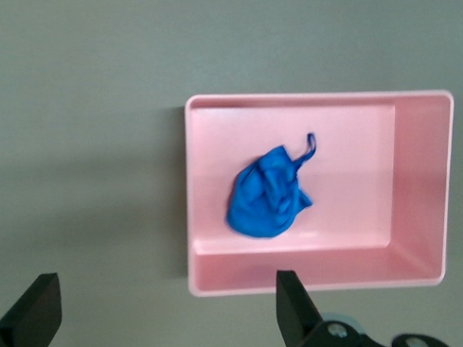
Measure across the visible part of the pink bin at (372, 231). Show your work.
True size: about 33.3 cm
Opposite edges: (188, 195), (447, 191)
Apparent size = sqrt((447 - 188)^2 + (195 - 191)^2) = 259 px
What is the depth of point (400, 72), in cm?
51.7
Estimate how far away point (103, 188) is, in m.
0.517
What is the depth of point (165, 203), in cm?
52.3
